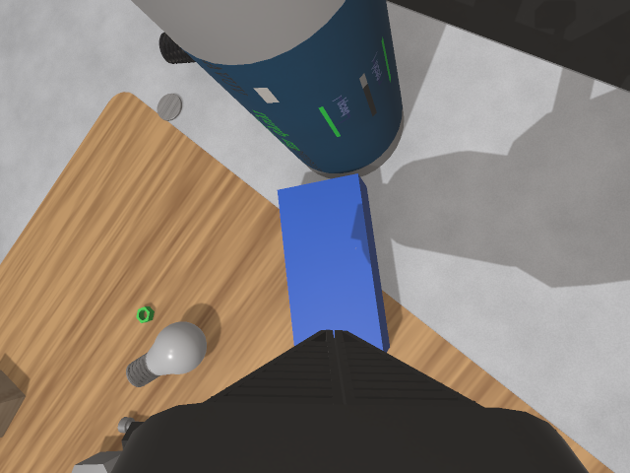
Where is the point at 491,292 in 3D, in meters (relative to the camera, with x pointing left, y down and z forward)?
(-0.093, 0.029, 0.206)

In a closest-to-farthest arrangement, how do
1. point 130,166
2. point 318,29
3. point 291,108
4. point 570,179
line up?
1. point 318,29
2. point 291,108
3. point 570,179
4. point 130,166

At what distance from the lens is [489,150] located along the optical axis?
214 millimetres

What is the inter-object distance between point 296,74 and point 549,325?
0.571 feet

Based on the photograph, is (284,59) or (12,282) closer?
(284,59)

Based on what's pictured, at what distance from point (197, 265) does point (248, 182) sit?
2.53 inches

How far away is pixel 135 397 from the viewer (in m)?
0.259

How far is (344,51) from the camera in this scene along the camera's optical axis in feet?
0.394

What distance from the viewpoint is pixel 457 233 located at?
21.4 cm

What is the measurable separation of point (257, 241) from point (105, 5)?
0.767ft

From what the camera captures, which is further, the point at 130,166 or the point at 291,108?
the point at 130,166

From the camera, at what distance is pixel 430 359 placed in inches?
8.28

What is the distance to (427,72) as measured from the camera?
229 mm

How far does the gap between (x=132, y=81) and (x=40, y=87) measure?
9.1 cm

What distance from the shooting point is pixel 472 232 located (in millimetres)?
212

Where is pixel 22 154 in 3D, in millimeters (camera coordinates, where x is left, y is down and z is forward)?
(237, -66, 315)

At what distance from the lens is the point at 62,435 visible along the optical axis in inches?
10.73
